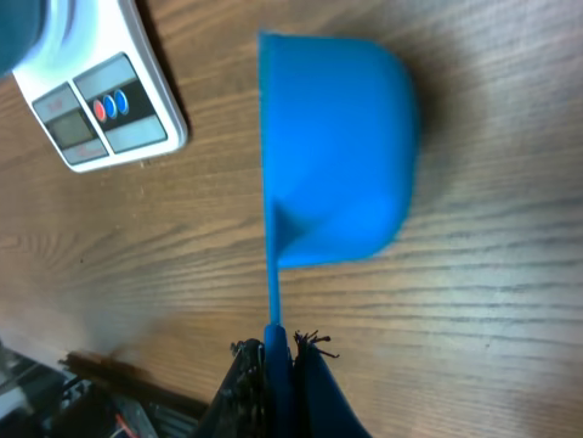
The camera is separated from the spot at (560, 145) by 15 centimeters.
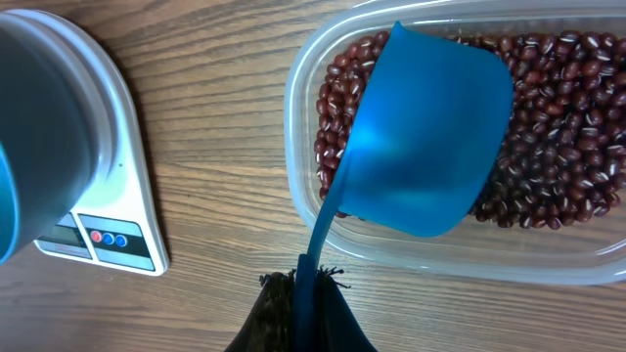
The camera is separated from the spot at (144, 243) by 27 centimeters.
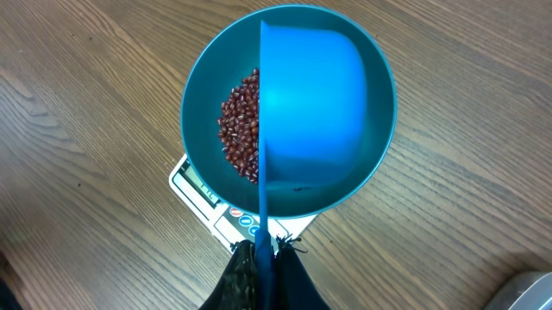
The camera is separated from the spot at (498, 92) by 27 centimeters.
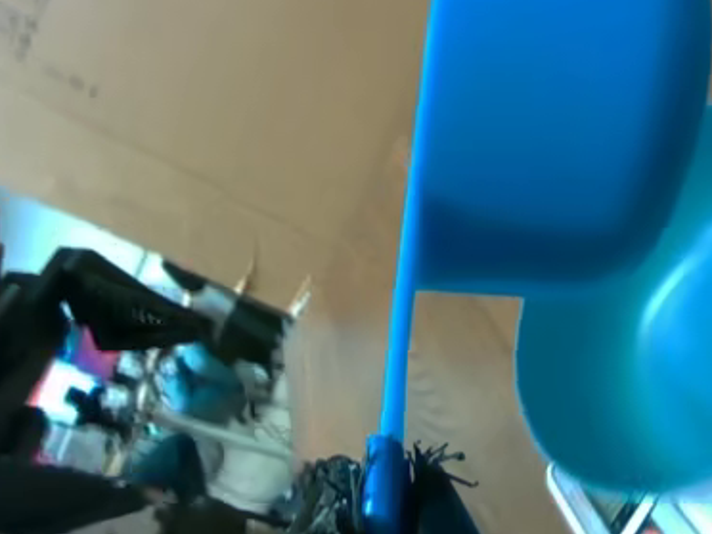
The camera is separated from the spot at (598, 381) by 30 centimeters.
